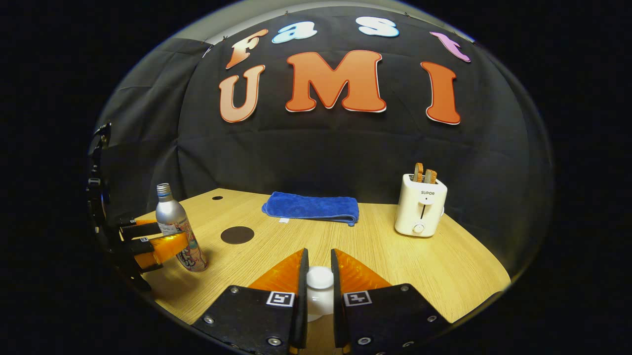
### What's the distance to the spot at (x=217, y=150) from the camera position?
670 mm

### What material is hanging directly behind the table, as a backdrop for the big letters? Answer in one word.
fabric

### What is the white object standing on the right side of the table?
a toaster

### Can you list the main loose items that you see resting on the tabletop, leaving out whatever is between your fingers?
bottle, blue towel, toaster

### I'm trying to tell which is farther from the camera, the lid seen at (x=320, y=277) or the spot at (x=311, y=119).
the spot at (x=311, y=119)

### The spot at (x=248, y=98) nearer to the lens than the spot at (x=229, y=234)? Reply YES or NO.
NO

### What is the distance between the spot at (x=229, y=234) and the lid seen at (x=320, y=277), measured point to point?
370 mm

